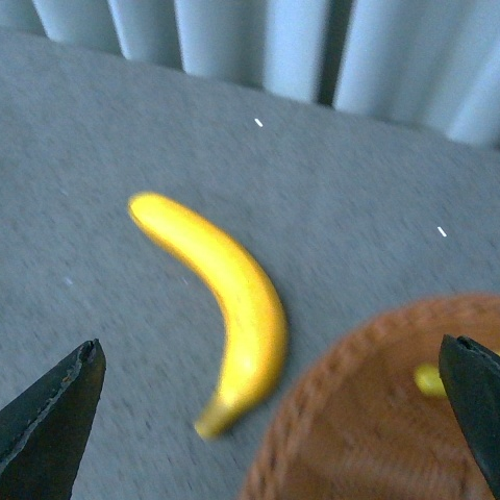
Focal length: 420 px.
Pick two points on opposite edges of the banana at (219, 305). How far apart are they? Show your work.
Real size ≈ 14.4 cm
Endpoints: (190, 209), (251, 408)
Size in pixels = sqrt((251 - 190)^2 + (408 - 209)^2) = 208 px
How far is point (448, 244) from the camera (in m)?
0.317
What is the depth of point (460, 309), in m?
0.223
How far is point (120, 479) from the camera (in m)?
0.247
